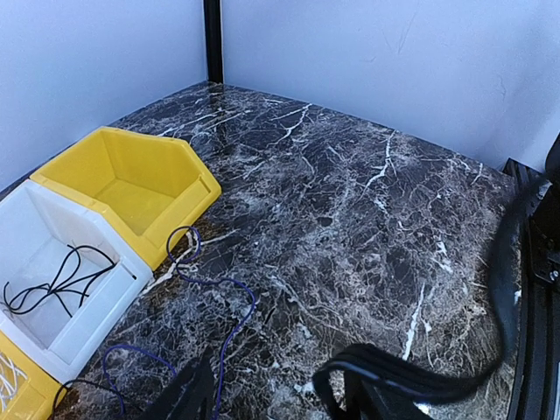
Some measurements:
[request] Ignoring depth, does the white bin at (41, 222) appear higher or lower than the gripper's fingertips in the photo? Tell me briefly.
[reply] The white bin at (41, 222) is higher in the photo.
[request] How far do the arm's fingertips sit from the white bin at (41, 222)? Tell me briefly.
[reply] Something like 32.1 cm.
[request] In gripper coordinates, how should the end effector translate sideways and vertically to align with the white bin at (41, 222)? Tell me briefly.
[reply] Go 26.5 cm left and 3.4 cm down.
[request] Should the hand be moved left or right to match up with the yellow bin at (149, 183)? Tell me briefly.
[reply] Going by the photo, left.
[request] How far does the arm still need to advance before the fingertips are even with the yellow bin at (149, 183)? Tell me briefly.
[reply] Something like 26.6 cm.
